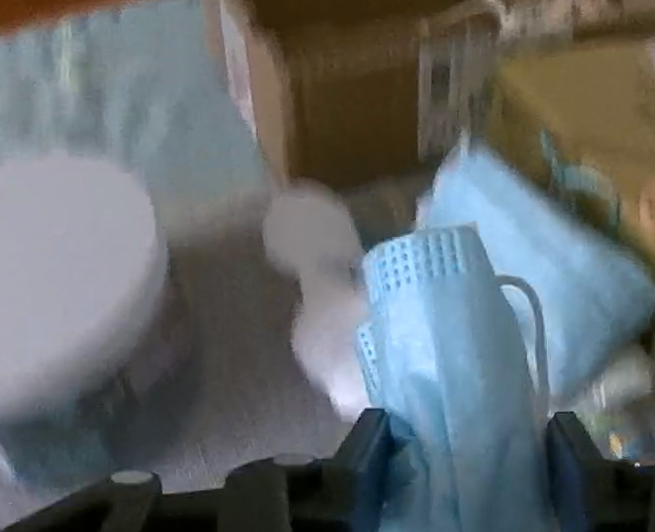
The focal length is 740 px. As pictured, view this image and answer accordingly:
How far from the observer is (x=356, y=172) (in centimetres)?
32.2

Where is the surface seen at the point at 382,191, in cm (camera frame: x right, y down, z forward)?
(2.4, -3.3, 32.6)

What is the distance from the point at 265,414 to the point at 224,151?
14.7 cm

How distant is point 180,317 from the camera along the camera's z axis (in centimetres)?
26.9

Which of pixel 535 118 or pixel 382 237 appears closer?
pixel 535 118

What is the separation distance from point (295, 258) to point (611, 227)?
111mm

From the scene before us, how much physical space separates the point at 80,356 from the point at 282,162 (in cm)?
14.6

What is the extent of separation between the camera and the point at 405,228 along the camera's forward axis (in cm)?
31.1

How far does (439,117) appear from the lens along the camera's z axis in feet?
1.03

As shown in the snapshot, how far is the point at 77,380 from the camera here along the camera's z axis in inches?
7.78

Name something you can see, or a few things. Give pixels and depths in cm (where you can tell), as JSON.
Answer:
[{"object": "white-lidded jar", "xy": [30, 301], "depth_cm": 20.7}, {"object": "bed", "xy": [243, 440]}]

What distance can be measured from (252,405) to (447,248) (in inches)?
5.19

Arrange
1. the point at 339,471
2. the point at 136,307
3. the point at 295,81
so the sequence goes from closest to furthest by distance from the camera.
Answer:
1. the point at 339,471
2. the point at 136,307
3. the point at 295,81

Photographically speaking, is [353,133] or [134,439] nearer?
[134,439]

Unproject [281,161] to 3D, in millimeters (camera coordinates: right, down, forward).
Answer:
(-20, -44, 315)

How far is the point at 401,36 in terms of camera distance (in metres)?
0.40

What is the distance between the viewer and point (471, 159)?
0.819ft

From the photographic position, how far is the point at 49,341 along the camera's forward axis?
0.20 m
